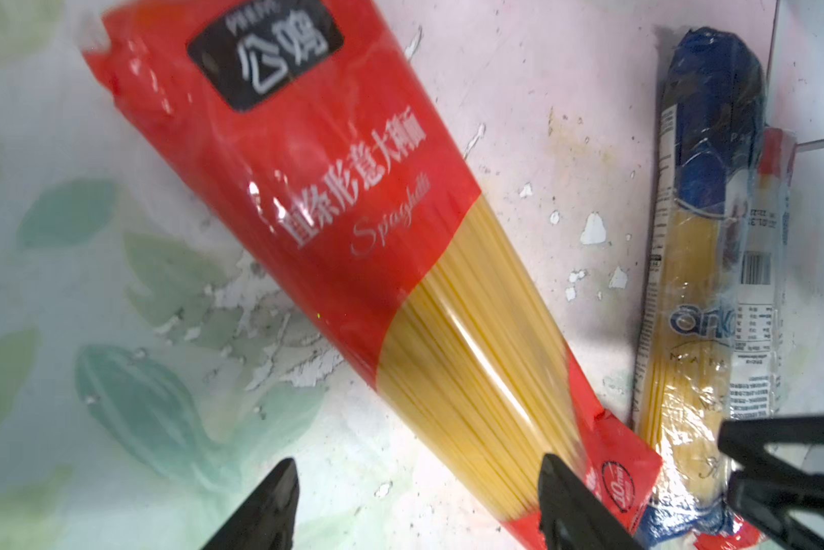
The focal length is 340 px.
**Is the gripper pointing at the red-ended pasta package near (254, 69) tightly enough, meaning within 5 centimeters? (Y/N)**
N

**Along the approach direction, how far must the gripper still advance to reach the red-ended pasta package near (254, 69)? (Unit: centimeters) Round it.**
4 centimeters

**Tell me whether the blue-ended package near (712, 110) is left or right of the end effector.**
Right

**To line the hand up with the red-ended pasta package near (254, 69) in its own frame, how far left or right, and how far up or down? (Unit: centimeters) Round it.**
Left 4 centimeters and up 9 centimeters

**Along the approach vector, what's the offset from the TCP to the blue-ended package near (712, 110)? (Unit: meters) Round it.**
0.14 meters

